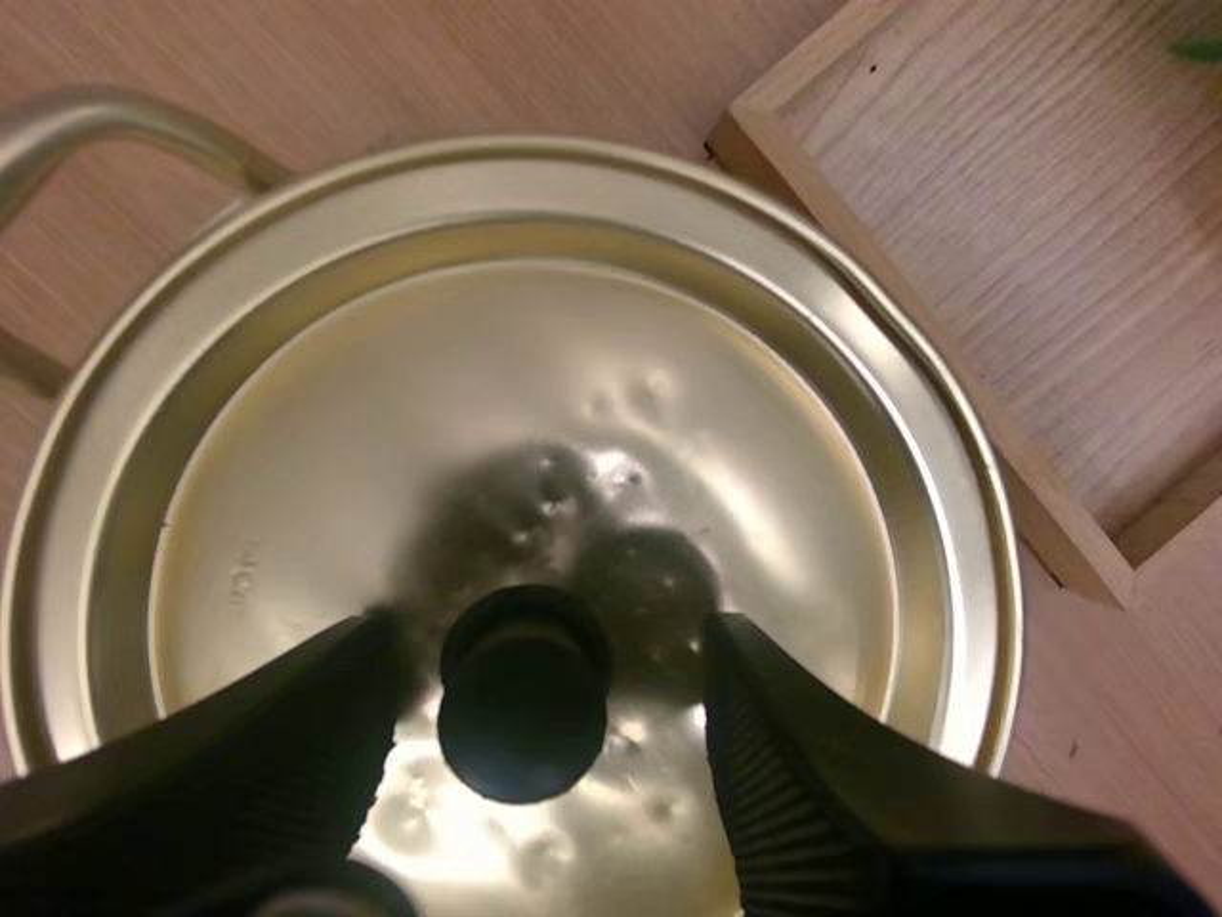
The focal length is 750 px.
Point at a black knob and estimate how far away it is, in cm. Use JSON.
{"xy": [526, 692], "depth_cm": 10.7}
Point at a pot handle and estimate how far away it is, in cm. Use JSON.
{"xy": [96, 132], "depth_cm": 10.2}
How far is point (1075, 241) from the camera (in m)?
0.194
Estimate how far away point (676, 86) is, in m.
0.191
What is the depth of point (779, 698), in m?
0.094
